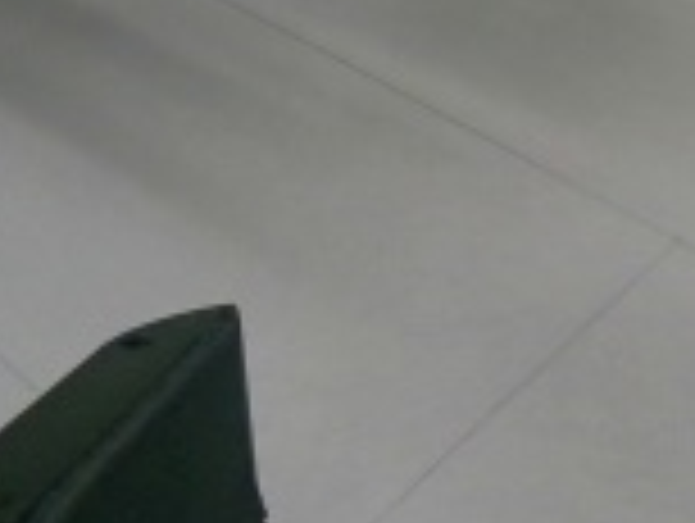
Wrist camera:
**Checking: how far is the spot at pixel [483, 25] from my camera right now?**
That's 22.6 cm.

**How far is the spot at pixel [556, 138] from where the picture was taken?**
19.4 cm or so.

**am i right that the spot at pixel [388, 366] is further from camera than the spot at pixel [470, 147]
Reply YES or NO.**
NO

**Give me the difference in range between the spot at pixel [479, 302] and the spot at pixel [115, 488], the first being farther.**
9.0 cm farther.

